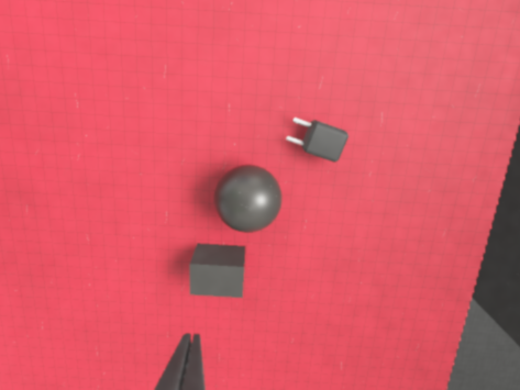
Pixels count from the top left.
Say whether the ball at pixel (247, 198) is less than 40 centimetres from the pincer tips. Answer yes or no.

yes

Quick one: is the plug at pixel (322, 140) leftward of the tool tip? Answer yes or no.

no

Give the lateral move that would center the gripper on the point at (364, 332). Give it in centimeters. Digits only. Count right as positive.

15.7

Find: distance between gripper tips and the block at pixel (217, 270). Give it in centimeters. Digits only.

24.4

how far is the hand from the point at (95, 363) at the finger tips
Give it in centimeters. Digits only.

41.8

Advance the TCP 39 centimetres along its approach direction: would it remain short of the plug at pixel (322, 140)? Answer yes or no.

no

